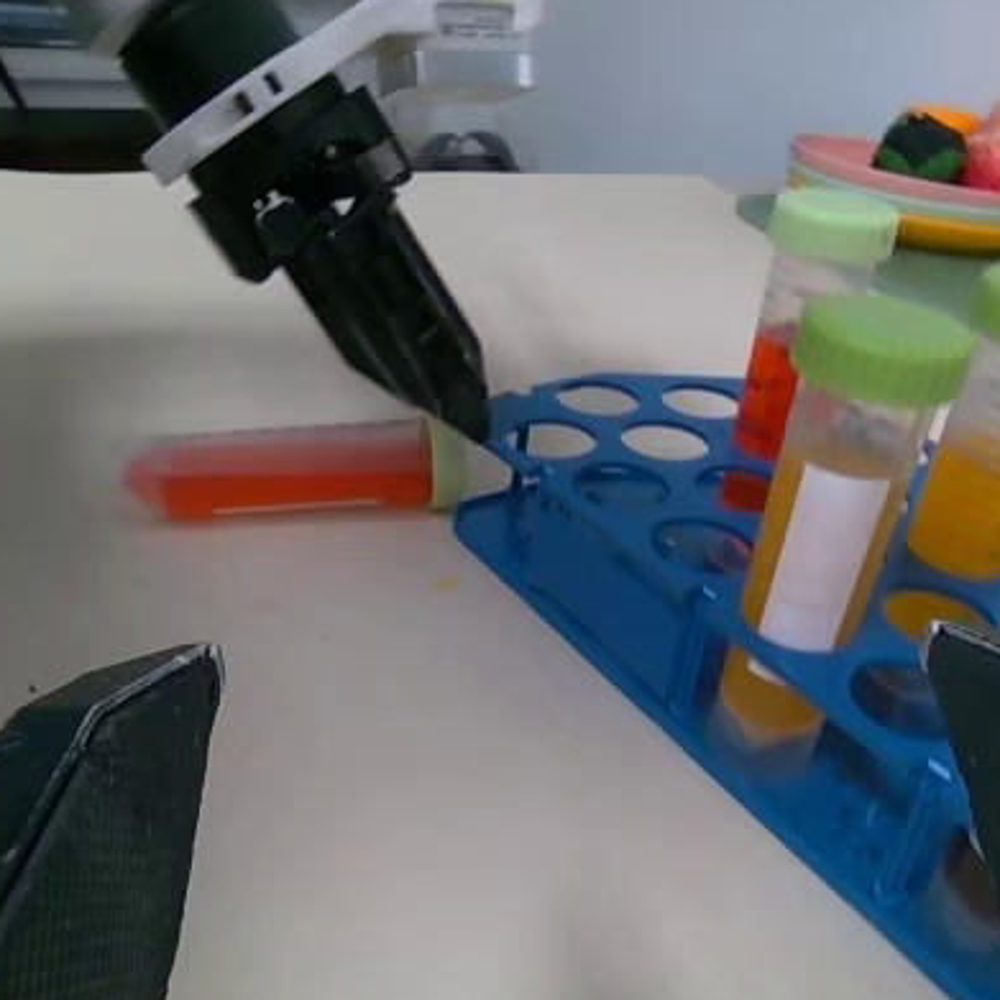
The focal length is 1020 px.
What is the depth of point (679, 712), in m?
0.273
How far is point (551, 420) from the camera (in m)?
0.324
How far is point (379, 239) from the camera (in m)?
0.296
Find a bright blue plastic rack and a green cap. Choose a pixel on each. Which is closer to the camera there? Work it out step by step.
Bright blue plastic rack: pixel (620, 546), depth ≈ 27.1 cm
Green cap: pixel (875, 349), depth ≈ 19.4 cm
Depths: 19.4 < 27.1
Answer: green cap
